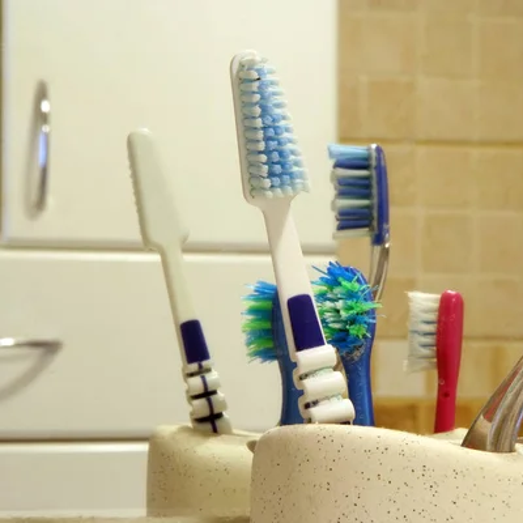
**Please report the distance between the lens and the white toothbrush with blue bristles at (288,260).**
~34.6 cm

